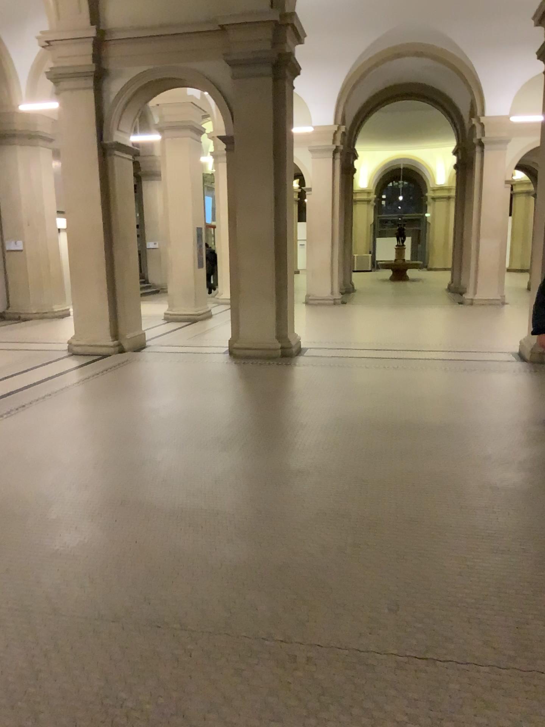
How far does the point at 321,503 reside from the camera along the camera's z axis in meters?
3.89

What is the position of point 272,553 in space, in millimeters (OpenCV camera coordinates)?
(6, 1071, 3264)

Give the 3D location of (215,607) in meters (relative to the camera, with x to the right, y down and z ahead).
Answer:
(-0.26, 1.16, 2.78)

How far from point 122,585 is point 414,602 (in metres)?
1.41

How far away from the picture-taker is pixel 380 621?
8.73 feet

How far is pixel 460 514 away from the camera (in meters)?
3.69

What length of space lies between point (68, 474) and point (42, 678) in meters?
2.20

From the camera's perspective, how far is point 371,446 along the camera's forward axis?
16.1 feet

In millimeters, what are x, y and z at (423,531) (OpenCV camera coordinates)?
(875, 1012, 3484)

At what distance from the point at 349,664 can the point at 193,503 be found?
1.75 m

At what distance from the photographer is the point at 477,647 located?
2.49m

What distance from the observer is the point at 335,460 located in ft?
15.2

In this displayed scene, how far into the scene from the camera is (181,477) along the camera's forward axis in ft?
14.2

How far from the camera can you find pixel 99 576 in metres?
3.05

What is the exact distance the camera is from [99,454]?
4.79m

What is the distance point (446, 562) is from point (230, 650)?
127cm
